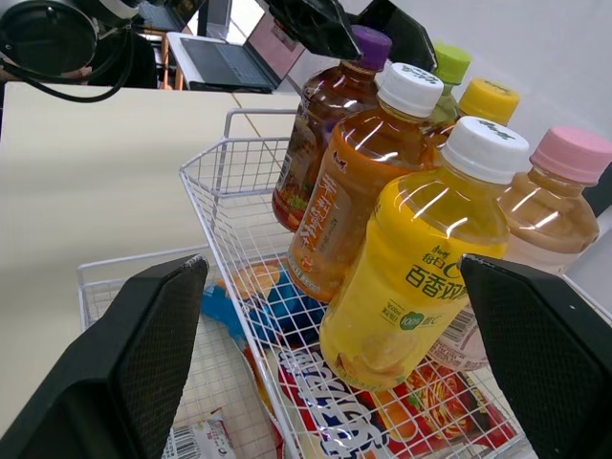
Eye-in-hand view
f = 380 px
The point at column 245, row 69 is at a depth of 1183 millimeters.
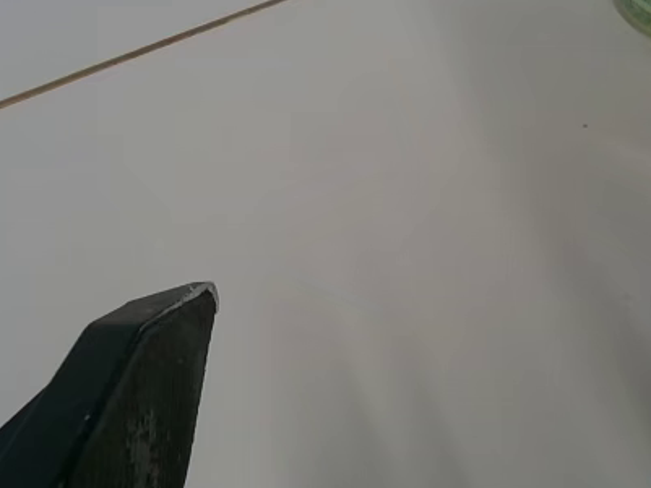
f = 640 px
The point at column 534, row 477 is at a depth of 151 millimeters.
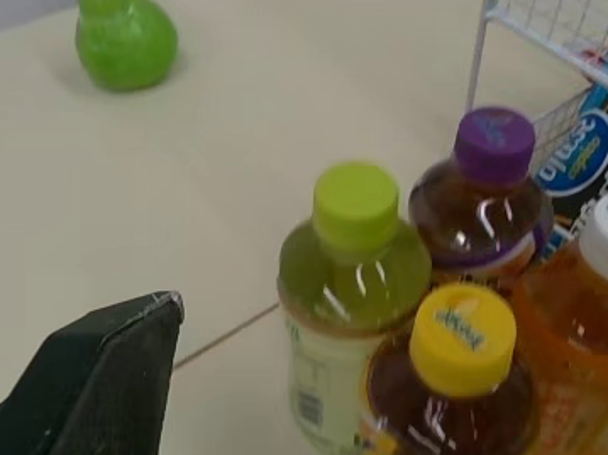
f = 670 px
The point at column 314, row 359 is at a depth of 264 millimeters.
